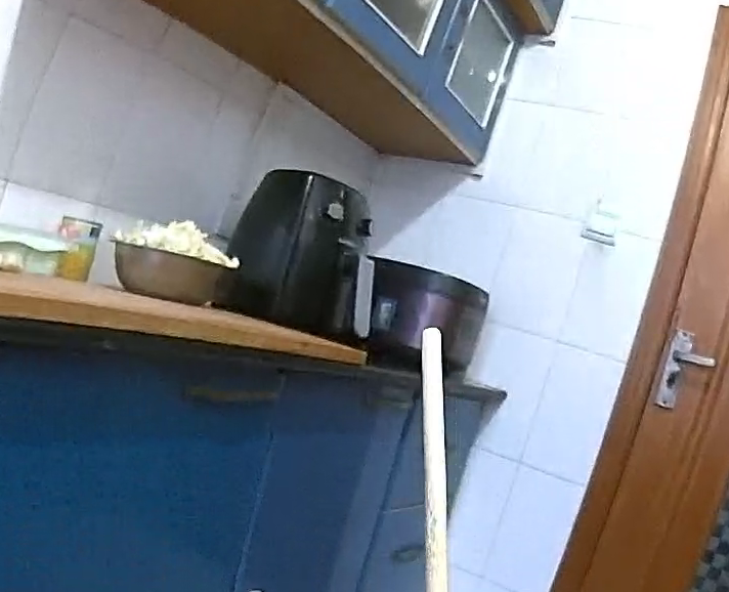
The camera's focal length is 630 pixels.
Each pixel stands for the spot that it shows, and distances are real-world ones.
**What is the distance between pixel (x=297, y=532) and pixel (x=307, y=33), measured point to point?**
About 83.8 centimeters.

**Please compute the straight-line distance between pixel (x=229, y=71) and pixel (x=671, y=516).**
About 133.4 centimeters.

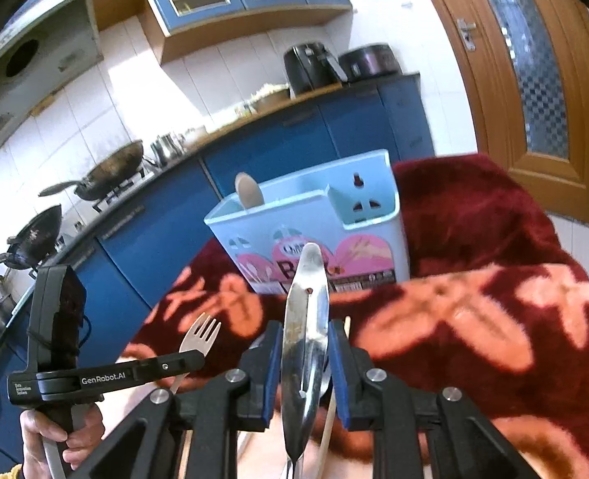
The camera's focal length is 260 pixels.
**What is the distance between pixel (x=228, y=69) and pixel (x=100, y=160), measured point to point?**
About 77.3 centimeters.

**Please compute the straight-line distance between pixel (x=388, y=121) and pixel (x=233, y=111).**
About 76.0 centimeters.

